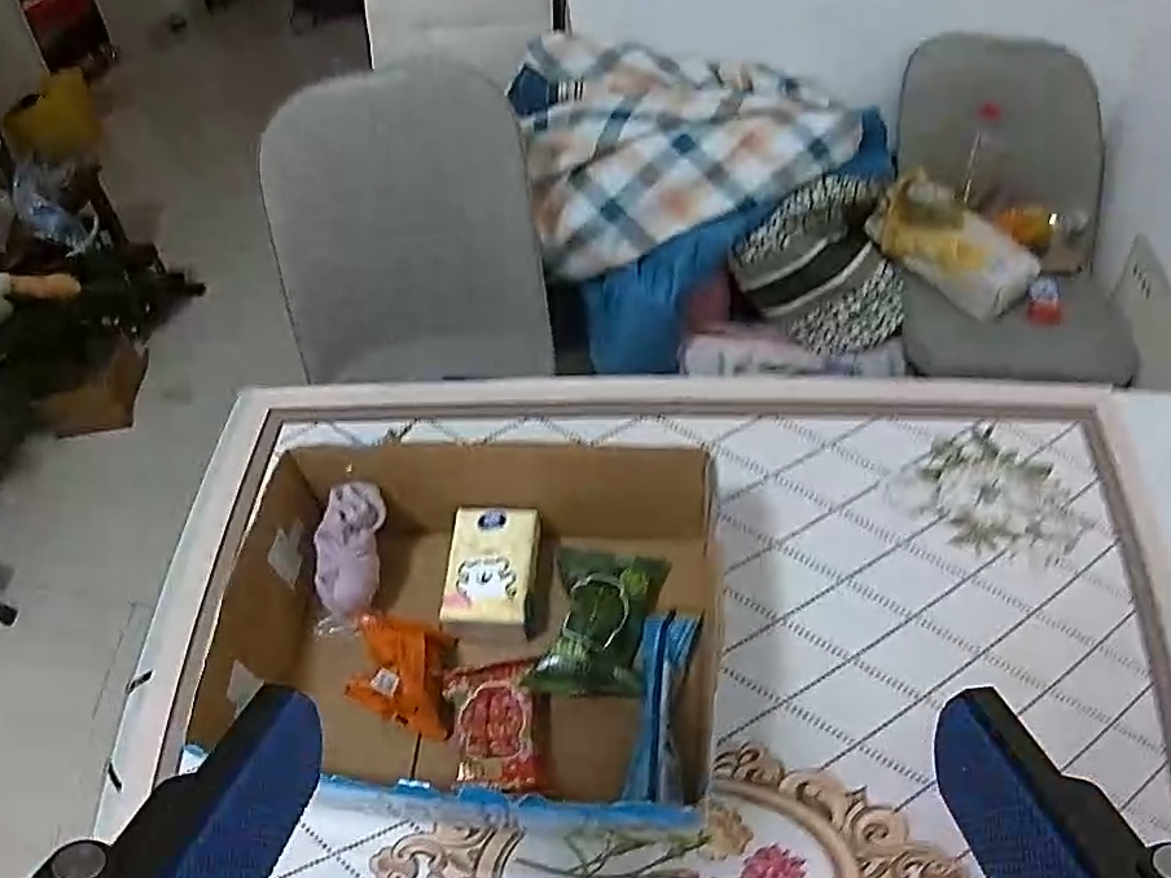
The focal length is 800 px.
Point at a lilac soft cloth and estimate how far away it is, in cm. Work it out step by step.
Pixel: (350, 552)
Opposite edges: (339, 624), (355, 480)
Size in the image = sqrt((355 - 339)**2 + (624 - 480)**2) = 145 px
Physical size ~ 11.1 cm
Depth = focal length * physical size / size in the image = 800 * 11.1 / 145 = 61.2 cm
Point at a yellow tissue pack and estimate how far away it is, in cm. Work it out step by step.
Pixel: (492, 571)
Opposite edges: (446, 561), (535, 573)
Size in the image = sqrt((535 - 446)**2 + (573 - 561)**2) = 90 px
Physical size ~ 6.8 cm
Depth = focal length * physical size / size in the image = 800 * 6.8 / 90 = 60.4 cm
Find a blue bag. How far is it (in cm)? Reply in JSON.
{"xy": [665, 707], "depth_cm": 50.6}
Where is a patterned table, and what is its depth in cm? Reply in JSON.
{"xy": [891, 630], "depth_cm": 57.3}
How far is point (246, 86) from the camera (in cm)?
293.2
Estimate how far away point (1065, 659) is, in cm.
54.1
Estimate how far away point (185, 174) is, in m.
2.506
